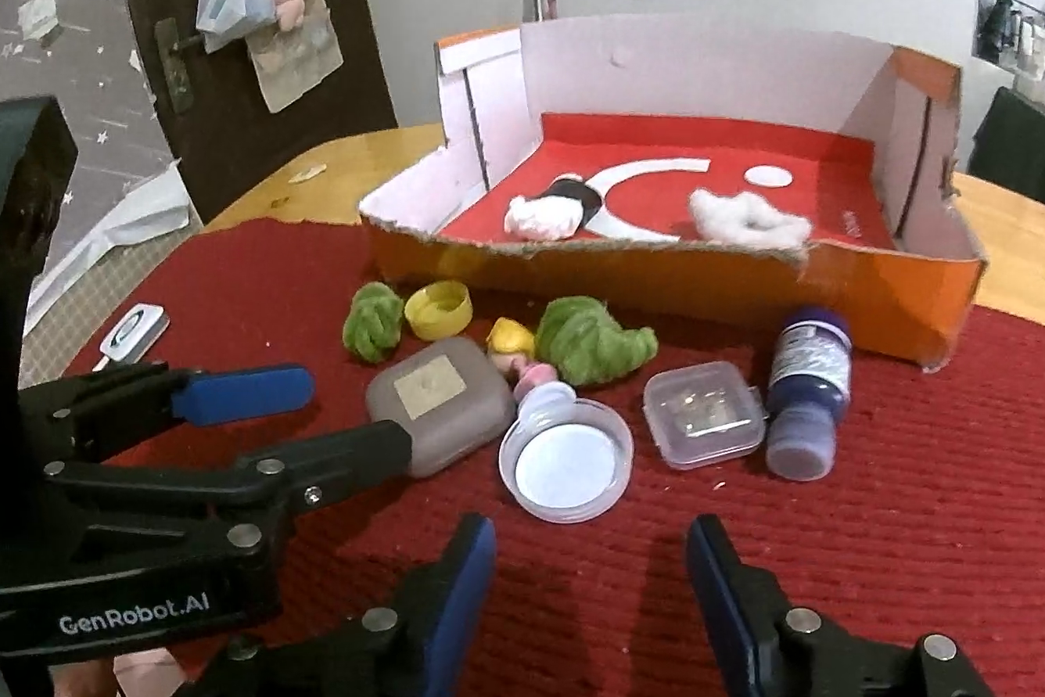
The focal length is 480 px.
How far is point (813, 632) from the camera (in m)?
0.068
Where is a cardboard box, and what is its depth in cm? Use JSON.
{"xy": [854, 113], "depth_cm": 24.9}
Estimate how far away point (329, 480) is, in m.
0.110
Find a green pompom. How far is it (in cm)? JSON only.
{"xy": [580, 339], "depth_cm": 16.2}
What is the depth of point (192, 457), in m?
0.176
